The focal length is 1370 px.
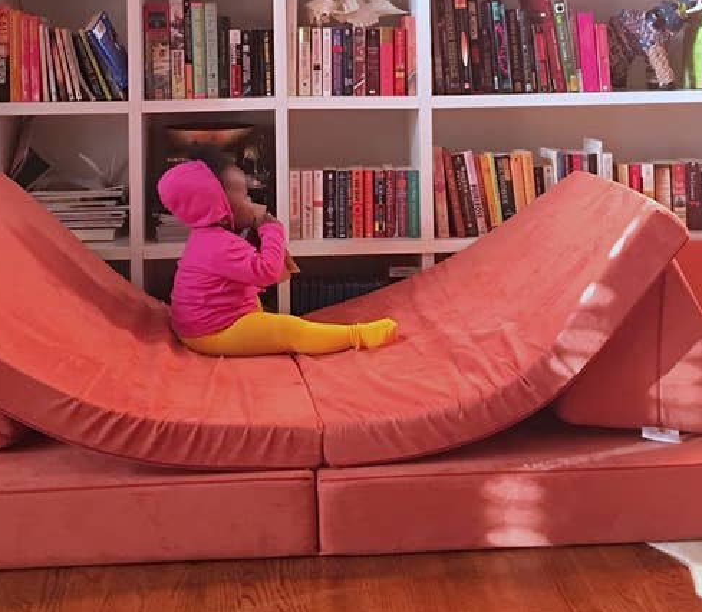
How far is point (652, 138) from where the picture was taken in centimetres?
455

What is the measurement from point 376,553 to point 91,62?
1.95 m

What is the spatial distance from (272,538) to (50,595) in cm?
44

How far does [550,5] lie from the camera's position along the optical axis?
4.13 metres

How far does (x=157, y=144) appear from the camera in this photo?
420 cm

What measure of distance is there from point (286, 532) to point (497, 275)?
39.8 inches

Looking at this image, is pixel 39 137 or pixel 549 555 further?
pixel 39 137

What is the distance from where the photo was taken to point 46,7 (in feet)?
14.3

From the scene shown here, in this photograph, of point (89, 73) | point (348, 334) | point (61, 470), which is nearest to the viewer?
point (61, 470)

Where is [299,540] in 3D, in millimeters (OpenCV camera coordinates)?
(-102, 463, 2681)

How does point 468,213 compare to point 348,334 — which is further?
point 468,213

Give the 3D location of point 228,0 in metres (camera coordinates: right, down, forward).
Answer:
(-0.39, -0.97, 4.37)

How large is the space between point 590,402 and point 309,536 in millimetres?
652

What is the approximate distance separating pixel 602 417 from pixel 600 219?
17.6 inches

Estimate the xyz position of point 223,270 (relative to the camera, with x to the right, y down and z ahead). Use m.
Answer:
(-0.32, -0.09, 3.39)

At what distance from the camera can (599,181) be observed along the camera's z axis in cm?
323

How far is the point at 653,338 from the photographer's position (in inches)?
111

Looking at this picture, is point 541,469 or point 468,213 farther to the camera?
point 468,213

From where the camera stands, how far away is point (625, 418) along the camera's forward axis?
9.31 feet

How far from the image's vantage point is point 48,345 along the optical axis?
8.93 feet

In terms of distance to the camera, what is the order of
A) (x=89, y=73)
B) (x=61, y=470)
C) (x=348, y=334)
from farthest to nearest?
(x=89, y=73), (x=348, y=334), (x=61, y=470)

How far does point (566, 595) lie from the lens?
2.49 metres

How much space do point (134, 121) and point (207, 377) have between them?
1196mm
